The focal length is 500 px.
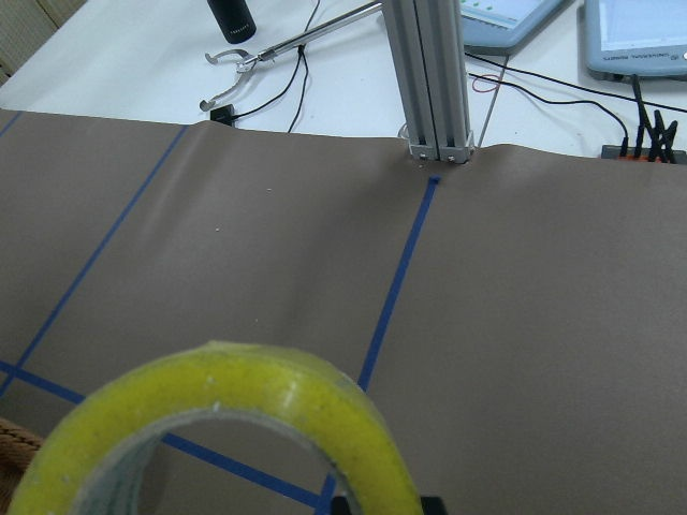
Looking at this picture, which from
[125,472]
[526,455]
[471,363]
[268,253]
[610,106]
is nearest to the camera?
[125,472]

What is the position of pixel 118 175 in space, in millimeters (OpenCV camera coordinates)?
(-328, -117, 721)

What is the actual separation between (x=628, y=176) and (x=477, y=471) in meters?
0.326

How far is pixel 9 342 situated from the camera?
1.942 feet

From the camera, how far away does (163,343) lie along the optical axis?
1.742ft

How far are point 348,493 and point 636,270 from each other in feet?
1.339

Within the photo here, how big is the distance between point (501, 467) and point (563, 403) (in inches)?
2.78

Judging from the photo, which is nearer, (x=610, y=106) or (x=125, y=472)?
(x=125, y=472)

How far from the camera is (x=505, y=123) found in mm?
718

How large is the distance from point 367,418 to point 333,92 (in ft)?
2.634

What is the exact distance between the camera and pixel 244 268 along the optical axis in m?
0.559

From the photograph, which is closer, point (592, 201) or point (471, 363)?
point (471, 363)

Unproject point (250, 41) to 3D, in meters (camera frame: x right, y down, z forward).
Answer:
(-0.194, -0.447, 1.031)

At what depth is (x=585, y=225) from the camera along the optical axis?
47.7cm

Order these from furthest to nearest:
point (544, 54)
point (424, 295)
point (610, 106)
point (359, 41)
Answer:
point (359, 41) > point (544, 54) > point (610, 106) > point (424, 295)

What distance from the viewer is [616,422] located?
0.377 metres

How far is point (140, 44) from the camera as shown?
1.155 metres

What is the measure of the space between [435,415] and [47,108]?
1106 mm

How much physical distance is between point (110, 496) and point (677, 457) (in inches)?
15.11

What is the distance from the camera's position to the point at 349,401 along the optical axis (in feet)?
0.435

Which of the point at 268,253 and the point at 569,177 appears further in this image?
the point at 268,253

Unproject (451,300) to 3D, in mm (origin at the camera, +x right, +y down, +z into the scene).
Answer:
(102, 43, 470)

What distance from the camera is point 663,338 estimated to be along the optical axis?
401mm
